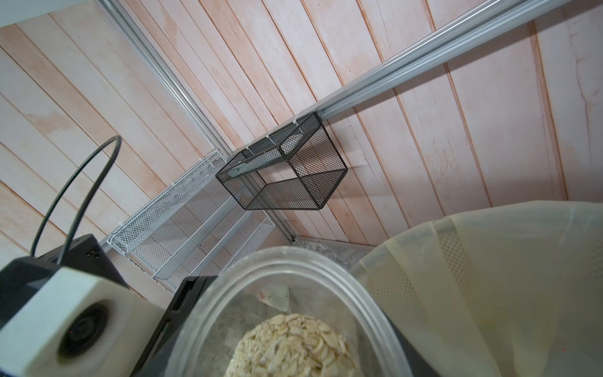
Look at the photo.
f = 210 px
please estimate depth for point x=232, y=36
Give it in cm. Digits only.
44.4
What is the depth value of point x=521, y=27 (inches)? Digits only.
9.0
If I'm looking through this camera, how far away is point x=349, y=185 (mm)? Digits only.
509
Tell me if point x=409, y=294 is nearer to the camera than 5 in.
no
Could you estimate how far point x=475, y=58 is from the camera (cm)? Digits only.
26.1
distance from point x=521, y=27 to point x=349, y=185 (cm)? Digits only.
34.1
